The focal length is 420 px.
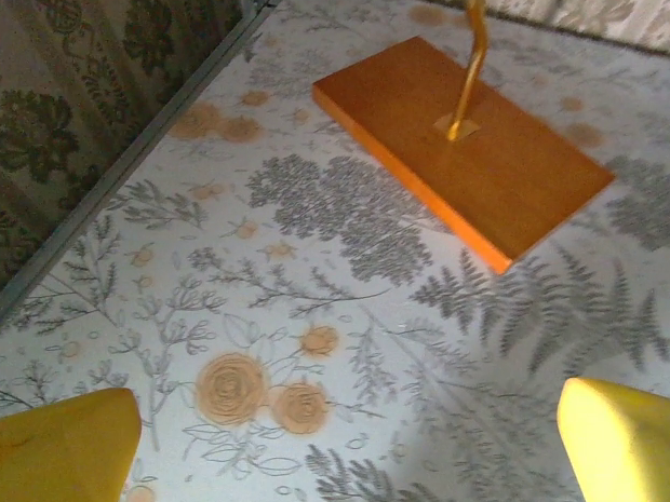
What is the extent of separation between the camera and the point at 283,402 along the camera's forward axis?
0.763ft

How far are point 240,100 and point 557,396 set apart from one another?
321 mm

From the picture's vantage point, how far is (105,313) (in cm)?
25.8

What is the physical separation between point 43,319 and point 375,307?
7.98 inches

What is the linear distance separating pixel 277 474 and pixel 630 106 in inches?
16.11

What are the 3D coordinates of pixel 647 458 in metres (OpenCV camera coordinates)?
(0.051, 0.034, 0.068)

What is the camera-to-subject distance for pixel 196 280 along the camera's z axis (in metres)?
0.271

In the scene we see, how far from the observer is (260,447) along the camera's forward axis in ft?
0.724

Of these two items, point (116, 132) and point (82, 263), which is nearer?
point (82, 263)

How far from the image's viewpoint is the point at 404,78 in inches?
13.88

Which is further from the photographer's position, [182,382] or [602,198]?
[602,198]

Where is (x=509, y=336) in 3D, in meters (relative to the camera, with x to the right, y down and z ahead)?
(0.106, 0.052, 0.255)

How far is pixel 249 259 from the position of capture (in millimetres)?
280

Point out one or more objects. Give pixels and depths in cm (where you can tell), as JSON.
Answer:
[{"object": "orange slab", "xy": [466, 141], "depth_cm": 31.6}, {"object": "thin gold wire stem", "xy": [471, 66]}]

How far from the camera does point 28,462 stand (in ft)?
0.214

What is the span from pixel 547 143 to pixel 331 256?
0.621ft

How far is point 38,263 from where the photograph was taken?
32.0cm

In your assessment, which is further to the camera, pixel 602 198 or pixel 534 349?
pixel 602 198
